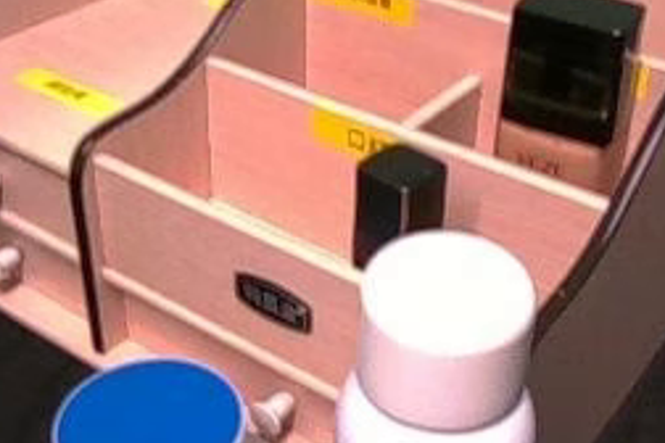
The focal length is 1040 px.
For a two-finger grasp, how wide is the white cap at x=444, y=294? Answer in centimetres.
About 3 centimetres.

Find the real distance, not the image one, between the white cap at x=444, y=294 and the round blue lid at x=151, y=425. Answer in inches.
About 5 inches.

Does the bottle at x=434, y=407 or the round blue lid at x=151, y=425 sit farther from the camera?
The round blue lid.

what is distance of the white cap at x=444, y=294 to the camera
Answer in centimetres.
About 21 centimetres.

